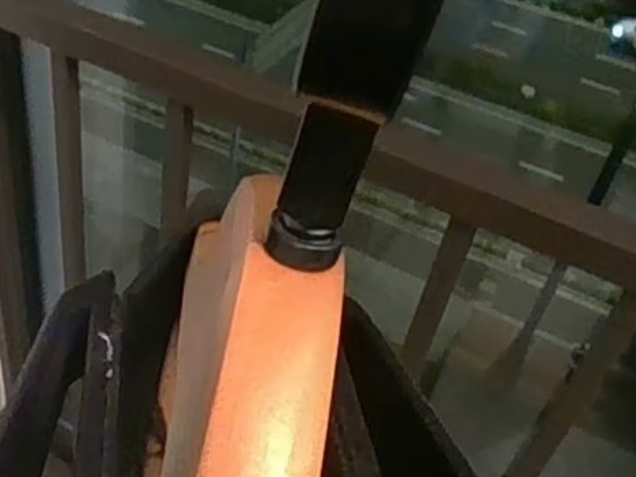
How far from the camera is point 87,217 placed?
3.211ft

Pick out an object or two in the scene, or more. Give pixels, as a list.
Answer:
- wooden hanger (241, 458)

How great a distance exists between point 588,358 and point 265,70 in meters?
0.339

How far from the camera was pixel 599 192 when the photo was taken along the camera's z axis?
687 millimetres

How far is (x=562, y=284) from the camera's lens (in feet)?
2.347

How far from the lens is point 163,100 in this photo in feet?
2.665

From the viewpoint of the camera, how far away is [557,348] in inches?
29.91

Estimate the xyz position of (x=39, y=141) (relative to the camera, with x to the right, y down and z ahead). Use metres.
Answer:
(-0.315, -0.113, 0.995)

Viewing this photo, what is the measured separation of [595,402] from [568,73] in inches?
10.84

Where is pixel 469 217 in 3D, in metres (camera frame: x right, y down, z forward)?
(0.098, -0.013, 0.652)

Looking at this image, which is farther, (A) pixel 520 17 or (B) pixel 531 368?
(B) pixel 531 368

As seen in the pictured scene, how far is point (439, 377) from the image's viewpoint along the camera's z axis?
33.49 inches

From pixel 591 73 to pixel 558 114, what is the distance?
0.116ft

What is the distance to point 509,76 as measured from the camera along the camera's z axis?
674 mm

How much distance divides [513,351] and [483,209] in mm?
187

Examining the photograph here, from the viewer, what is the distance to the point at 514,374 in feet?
2.620
